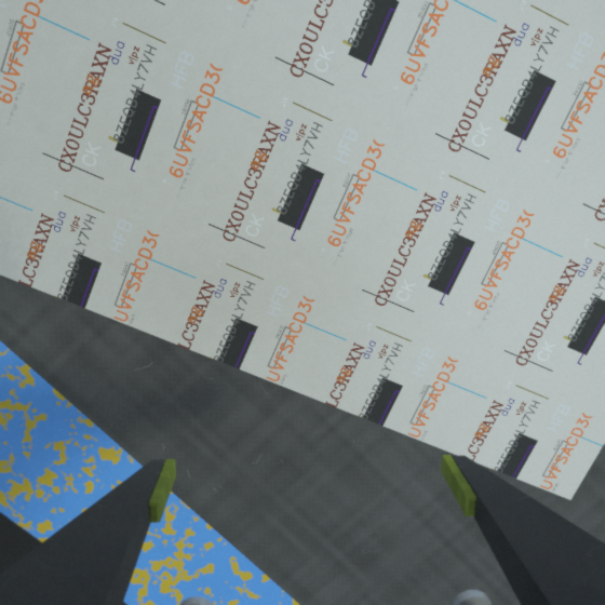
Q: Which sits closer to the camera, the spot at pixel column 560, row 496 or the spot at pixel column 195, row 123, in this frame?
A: When the spot at pixel column 560, row 496 and the spot at pixel column 195, row 123 are compared by distance to the camera, the closer is the spot at pixel column 195, row 123.
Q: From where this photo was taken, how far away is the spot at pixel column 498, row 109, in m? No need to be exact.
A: The camera is separated from the spot at pixel column 498, row 109 by 0.21 m.
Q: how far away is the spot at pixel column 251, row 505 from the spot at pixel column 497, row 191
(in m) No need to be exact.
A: Straight-line distance, the spot at pixel column 497, row 191 to the spot at pixel column 251, row 505: 0.16 m.
